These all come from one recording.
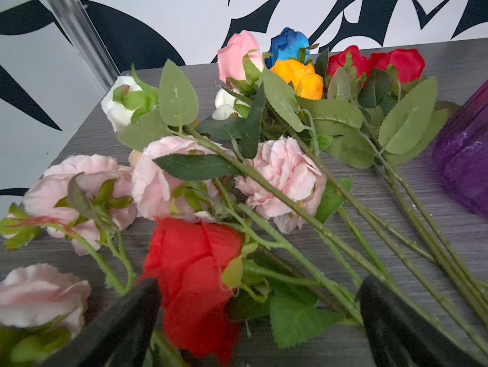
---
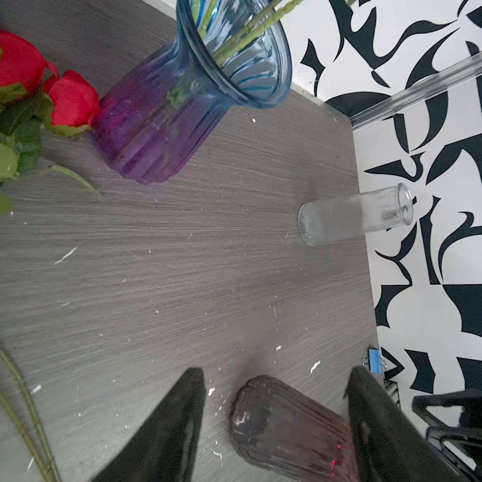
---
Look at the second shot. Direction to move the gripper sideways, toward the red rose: left.
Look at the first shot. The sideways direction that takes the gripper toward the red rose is right.
